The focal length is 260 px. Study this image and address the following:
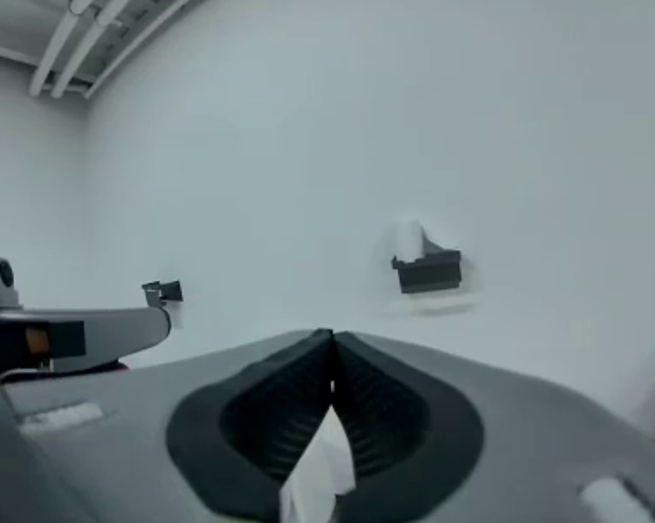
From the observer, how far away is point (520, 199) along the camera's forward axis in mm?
578

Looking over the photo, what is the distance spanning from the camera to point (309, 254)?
830 mm

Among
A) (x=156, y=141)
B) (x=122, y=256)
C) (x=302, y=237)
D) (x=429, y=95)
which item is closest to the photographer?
(x=429, y=95)

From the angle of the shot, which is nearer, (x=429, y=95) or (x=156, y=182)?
(x=429, y=95)

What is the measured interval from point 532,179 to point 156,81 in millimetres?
1722

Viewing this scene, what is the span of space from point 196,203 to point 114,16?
48.01 inches

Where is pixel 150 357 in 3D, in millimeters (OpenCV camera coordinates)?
(-1025, 603, 1356)

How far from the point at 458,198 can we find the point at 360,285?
375mm

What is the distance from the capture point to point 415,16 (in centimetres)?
55.5

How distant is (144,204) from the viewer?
1162 mm

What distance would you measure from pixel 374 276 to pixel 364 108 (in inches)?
19.87

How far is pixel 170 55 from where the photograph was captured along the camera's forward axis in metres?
0.964

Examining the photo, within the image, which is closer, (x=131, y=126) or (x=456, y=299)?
(x=456, y=299)

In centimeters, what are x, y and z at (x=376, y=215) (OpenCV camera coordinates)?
(14.1, -13.0, 72.7)

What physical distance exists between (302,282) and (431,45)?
84.8 centimetres

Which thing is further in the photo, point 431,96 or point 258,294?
point 258,294

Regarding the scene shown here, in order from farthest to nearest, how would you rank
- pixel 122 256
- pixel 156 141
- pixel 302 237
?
pixel 122 256 > pixel 156 141 > pixel 302 237

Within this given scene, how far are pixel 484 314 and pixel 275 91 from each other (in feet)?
3.218

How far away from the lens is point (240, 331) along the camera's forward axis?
100.6 centimetres

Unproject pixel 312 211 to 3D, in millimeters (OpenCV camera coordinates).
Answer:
(-46, -154, 798)

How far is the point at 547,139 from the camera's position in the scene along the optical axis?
51.5 cm

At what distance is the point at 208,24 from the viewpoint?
844mm

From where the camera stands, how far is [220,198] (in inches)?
36.95
